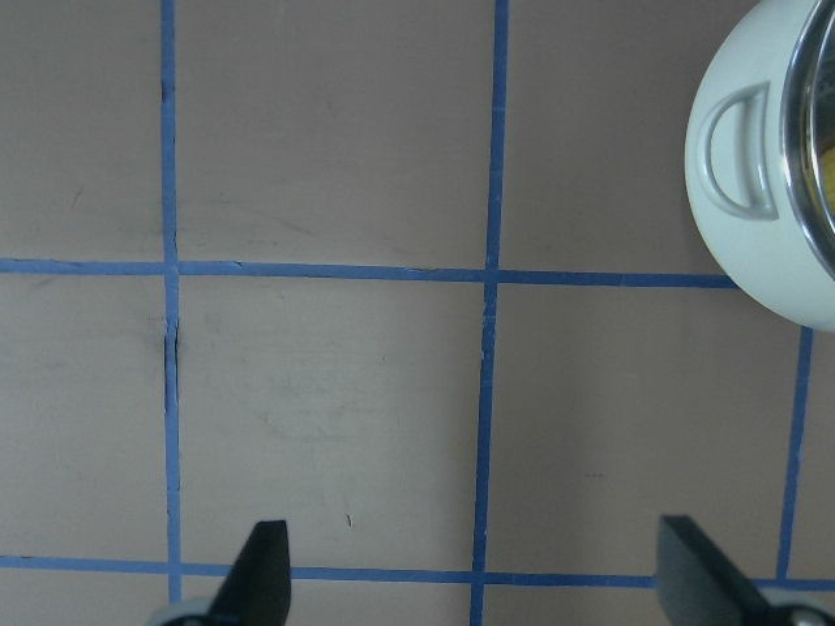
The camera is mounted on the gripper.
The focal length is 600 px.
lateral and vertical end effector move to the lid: right by 185 millimetres, up by 136 millimetres
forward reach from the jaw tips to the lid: 161 millimetres
